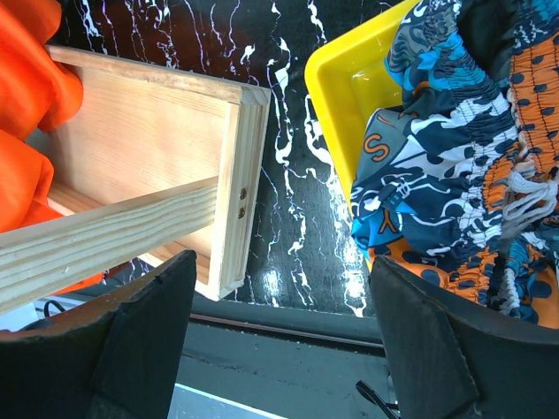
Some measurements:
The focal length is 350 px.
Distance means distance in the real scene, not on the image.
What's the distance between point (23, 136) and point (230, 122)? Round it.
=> roughly 15 in
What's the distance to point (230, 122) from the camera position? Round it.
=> roughly 13 in
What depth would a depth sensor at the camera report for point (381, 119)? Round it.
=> roughly 10 in
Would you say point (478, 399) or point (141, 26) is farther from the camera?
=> point (141, 26)
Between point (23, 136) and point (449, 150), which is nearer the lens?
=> point (449, 150)
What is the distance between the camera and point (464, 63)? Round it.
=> roughly 7 in
